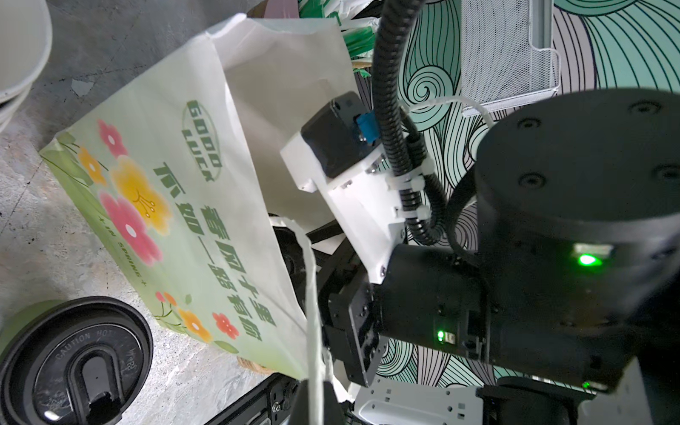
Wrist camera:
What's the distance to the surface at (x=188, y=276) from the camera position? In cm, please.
19.3 cm
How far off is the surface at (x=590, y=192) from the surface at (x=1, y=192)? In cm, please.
37.6 cm
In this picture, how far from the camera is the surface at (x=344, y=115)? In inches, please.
5.6 in
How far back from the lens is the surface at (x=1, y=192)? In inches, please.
8.4 in
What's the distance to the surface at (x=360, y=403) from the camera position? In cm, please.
41.1 cm
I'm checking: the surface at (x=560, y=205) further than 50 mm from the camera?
Yes
